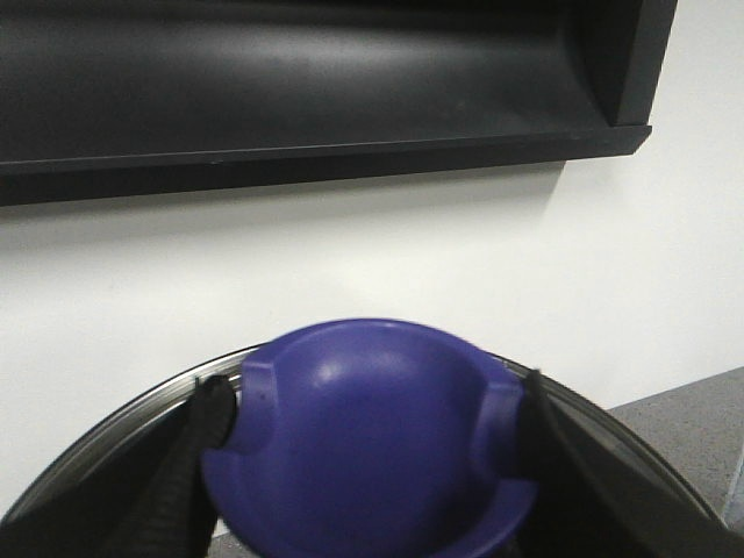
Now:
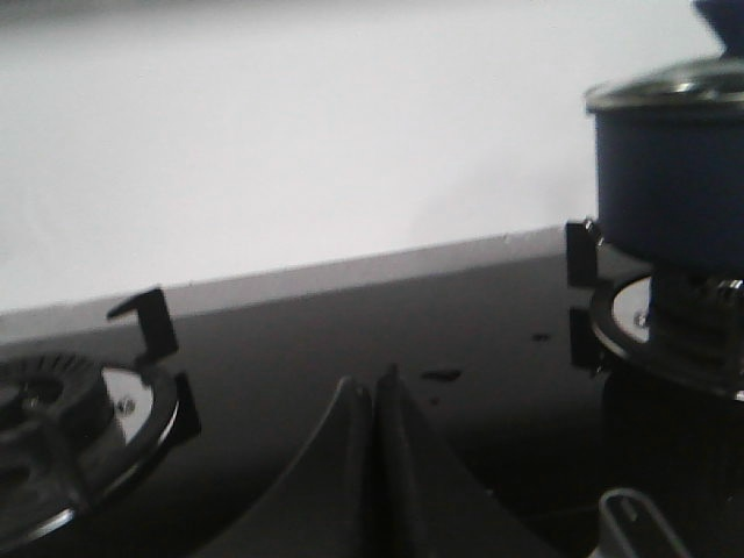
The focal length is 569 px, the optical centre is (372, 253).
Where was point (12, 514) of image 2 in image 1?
out of view
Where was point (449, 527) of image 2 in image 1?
on the gripper
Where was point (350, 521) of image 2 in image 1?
on the gripper
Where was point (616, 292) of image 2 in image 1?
out of view
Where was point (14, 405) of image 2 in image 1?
out of view
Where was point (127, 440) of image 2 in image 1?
out of view
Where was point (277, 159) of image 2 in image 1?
out of view
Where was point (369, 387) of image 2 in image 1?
out of view
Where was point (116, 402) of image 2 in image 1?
out of view
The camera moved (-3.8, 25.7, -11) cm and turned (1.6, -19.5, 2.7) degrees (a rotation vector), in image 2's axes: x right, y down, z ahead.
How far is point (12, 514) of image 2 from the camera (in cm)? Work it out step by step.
Same point in image 1: out of view, so can't triangulate
Depth ≈ 25.5 cm
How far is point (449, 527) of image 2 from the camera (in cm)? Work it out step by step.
Same point in image 1: it moves with the camera, so can't triangulate
Depth ≈ 5.9 cm
